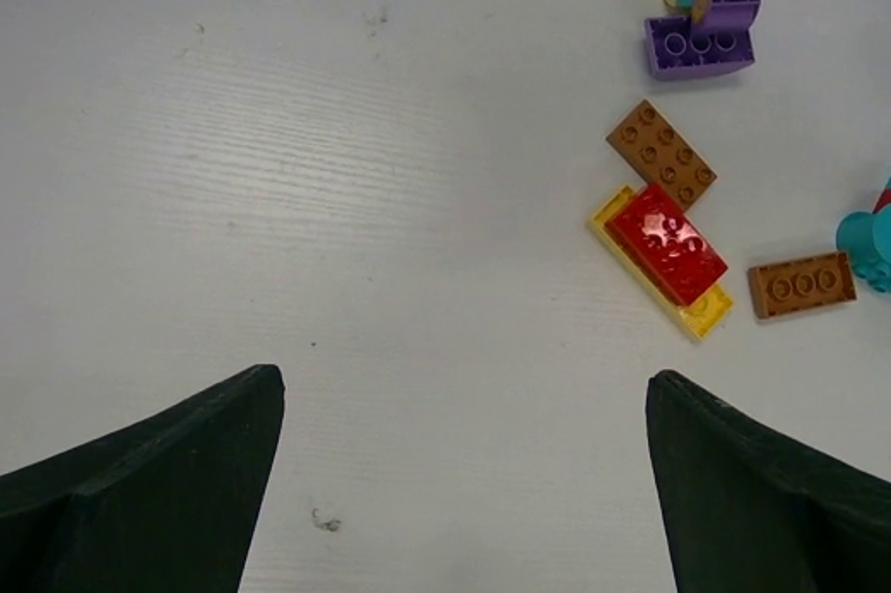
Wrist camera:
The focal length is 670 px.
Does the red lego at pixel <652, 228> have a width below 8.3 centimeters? Yes.
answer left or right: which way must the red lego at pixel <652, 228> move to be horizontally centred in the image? Left.
